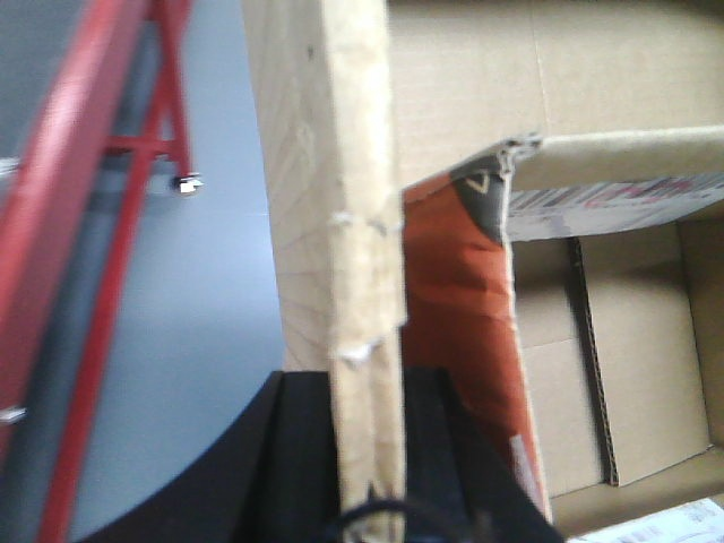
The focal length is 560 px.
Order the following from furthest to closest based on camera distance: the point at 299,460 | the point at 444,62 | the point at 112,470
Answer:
the point at 112,470 > the point at 444,62 > the point at 299,460

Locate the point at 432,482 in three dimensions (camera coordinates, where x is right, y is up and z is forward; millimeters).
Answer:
(12, -33, 79)

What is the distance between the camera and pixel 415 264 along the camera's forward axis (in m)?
0.165

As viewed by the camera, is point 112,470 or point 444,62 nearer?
point 444,62

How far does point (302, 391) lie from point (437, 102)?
225 mm

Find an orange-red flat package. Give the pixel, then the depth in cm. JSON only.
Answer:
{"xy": [464, 307], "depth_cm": 13.3}

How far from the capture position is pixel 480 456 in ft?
0.275

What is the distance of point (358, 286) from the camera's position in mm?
85

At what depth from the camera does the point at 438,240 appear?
0.145m

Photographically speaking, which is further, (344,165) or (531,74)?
(531,74)

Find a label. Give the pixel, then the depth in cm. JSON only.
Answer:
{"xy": [622, 204], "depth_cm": 21.0}

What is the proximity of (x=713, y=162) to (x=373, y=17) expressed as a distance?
142 millimetres

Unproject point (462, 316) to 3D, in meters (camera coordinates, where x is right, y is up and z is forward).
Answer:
(0.027, -0.017, 0.135)

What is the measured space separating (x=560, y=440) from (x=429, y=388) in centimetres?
23.4

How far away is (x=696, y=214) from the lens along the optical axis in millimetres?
275

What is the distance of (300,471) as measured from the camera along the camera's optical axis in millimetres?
84

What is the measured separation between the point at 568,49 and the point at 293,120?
0.256 m

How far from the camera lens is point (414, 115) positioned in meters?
0.291

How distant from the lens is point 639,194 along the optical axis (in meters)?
0.199
